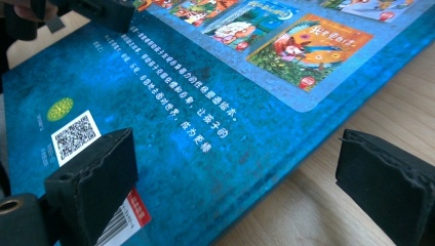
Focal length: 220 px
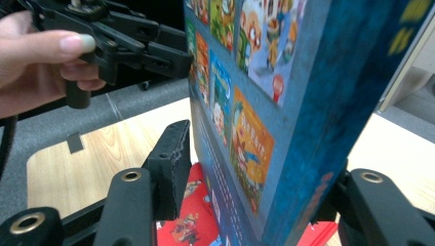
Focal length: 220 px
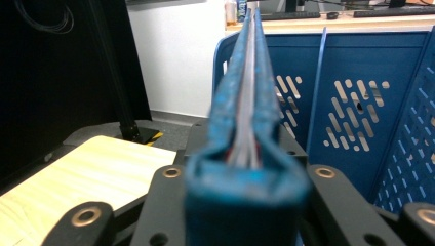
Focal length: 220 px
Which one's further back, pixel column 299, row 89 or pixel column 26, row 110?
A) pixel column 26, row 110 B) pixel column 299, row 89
A) pixel column 26, row 110
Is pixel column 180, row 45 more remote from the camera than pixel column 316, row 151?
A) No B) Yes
B) Yes
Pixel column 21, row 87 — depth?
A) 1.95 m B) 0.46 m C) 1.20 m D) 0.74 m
C) 1.20 m
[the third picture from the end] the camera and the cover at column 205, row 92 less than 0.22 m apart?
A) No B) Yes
B) Yes
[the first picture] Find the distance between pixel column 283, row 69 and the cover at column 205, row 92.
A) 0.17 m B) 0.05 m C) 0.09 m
B) 0.05 m
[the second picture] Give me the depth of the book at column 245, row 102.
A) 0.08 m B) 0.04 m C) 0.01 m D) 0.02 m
A) 0.08 m
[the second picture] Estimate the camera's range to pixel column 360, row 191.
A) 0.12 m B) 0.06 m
B) 0.06 m
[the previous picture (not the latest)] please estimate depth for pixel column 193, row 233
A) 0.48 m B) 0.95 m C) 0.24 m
C) 0.24 m
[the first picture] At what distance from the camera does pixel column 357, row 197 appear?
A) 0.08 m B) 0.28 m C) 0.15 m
A) 0.08 m
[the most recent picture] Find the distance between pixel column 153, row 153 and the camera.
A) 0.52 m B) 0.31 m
A) 0.52 m
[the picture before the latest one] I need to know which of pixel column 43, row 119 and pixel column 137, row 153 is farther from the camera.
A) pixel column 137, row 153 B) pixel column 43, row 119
B) pixel column 43, row 119
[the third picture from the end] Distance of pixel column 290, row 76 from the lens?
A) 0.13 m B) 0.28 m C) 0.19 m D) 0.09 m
A) 0.13 m
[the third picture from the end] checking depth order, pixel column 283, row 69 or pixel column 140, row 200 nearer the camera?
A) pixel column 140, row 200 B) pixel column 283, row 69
A) pixel column 140, row 200
